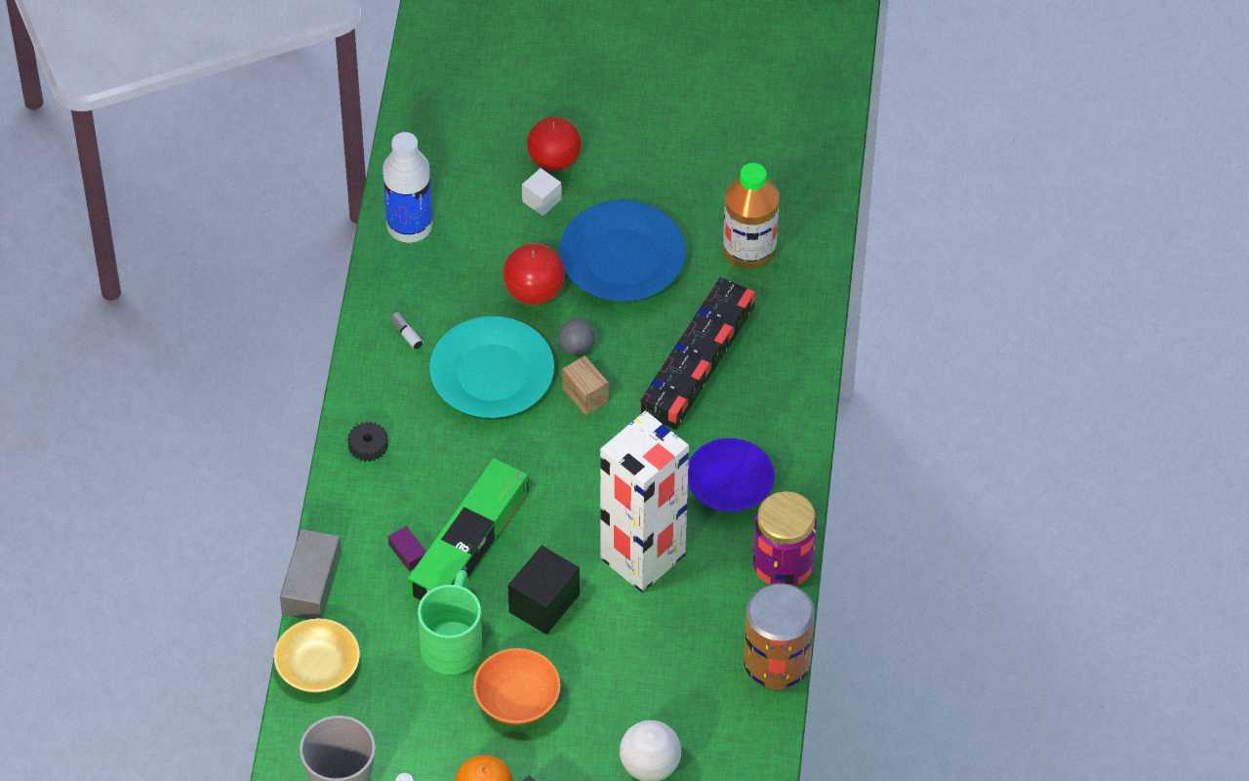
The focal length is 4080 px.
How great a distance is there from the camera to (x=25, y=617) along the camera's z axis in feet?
18.310

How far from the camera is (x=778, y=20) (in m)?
5.052

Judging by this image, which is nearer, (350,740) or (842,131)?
(350,740)

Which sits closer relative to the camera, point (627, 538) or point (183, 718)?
point (627, 538)

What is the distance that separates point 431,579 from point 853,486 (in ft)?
4.245

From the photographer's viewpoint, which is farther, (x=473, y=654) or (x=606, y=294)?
(x=606, y=294)

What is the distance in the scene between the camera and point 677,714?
4.480m

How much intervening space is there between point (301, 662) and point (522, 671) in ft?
0.805

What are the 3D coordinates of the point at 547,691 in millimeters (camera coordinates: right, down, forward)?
(-84, 331, 4482)

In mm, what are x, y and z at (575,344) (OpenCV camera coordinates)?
(-57, -54, 4726)

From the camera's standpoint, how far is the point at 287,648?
4.512 metres

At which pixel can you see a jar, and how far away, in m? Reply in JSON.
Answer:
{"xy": [785, 539], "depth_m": 4.493}

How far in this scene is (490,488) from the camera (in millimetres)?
4607

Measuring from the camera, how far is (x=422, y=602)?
447.0 centimetres

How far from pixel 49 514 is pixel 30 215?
53.0 centimetres

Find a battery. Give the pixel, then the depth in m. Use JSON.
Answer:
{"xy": [406, 330], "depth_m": 4.760}

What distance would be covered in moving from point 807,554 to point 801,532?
45mm

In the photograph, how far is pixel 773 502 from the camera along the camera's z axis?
4518 millimetres

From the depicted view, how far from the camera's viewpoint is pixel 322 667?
450.7cm
